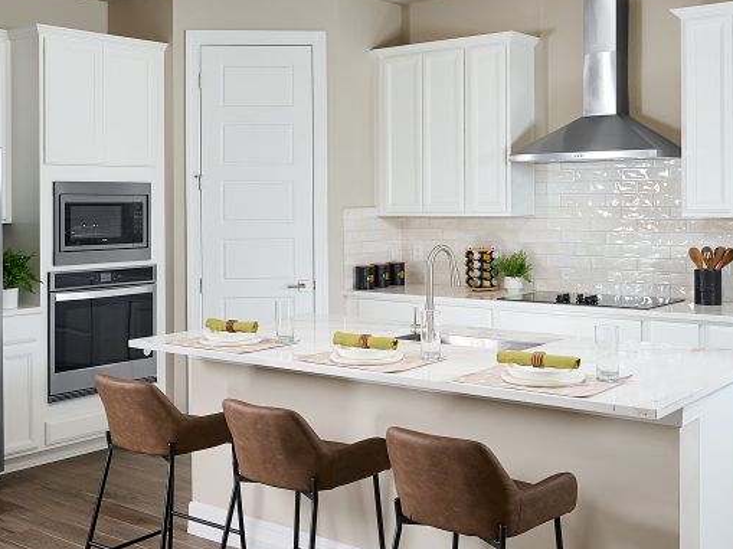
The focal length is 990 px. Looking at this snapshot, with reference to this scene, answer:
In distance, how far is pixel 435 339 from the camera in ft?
12.0

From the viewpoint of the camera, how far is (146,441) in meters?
3.57

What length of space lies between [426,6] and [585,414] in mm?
4105

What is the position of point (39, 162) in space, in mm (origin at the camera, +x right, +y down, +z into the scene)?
(-1837, -631, 5543)

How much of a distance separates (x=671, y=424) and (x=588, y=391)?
292 millimetres

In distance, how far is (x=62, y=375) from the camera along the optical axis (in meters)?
5.66

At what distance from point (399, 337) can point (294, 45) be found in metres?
2.72

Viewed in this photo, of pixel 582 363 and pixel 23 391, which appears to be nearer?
pixel 582 363

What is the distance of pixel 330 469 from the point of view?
125 inches

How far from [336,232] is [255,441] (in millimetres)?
3225

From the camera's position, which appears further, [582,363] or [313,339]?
[313,339]

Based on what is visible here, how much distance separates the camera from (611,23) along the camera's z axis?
18.3ft

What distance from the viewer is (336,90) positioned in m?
6.28

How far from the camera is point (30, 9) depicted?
624cm

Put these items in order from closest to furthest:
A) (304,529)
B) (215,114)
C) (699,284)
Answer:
(304,529), (699,284), (215,114)

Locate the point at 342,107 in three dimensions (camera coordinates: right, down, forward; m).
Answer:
(-0.16, -1.07, 6.34)

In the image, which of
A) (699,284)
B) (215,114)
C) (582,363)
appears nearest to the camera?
(582,363)

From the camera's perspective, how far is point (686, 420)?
3.02 meters

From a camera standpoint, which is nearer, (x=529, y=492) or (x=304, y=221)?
(x=529, y=492)

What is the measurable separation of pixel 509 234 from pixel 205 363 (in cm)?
265

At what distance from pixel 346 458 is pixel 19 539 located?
1956 mm

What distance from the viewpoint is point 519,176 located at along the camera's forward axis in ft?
19.8

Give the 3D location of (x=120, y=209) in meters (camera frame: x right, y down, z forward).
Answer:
(-1.48, -0.39, 5.95)
